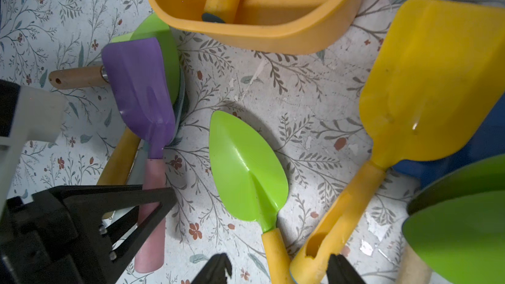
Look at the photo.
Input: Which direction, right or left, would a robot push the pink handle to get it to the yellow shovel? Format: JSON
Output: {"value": "right"}
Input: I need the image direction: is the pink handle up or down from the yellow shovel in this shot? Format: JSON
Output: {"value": "down"}
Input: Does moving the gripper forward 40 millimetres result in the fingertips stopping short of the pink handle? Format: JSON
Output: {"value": true}
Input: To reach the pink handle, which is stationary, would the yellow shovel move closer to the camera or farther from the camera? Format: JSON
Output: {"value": "farther"}
